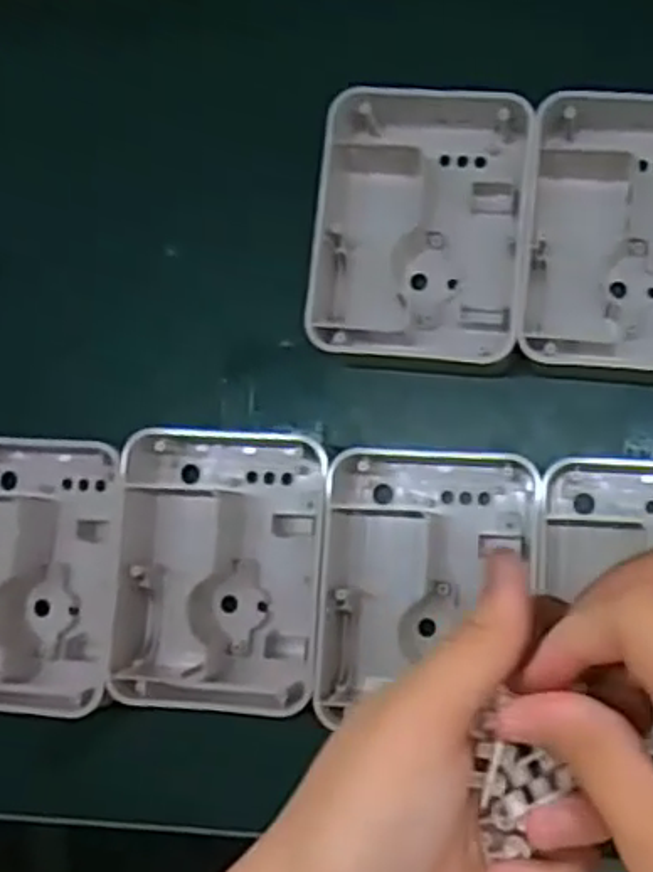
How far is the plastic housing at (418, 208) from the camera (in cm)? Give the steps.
Opposite edges: (421, 90), (421, 361)
True size ≈ 13.2 cm
Size in the image = 361 − 90 = 271 px
Focal length ≈ 950 px
Depth = focal length × true size / size in the image = 950 × 13.2 / 271 = 46.3 cm
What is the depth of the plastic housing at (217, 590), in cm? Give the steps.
Opposite edges: (218, 431), (218, 712)
True size ≈ 13.5 cm
Size in the image = 712 − 431 = 281 px
Depth = focal length × true size / size in the image = 950 × 13.5 / 281 = 45.6 cm
